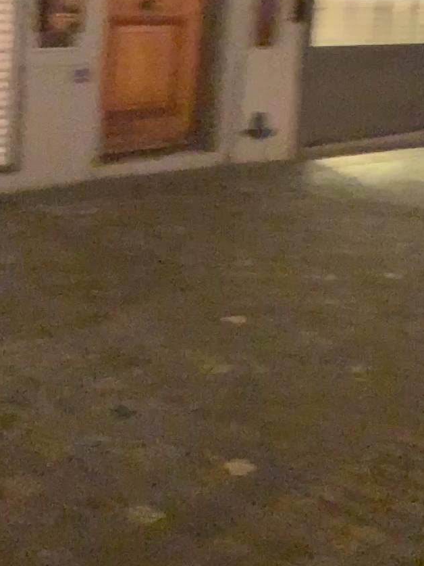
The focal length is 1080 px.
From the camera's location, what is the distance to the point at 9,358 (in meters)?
3.66

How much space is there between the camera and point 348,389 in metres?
3.74

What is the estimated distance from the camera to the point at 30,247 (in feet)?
15.8

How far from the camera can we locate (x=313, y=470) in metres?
3.14

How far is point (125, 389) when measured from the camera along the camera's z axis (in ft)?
11.7

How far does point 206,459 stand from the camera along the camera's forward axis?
124 inches
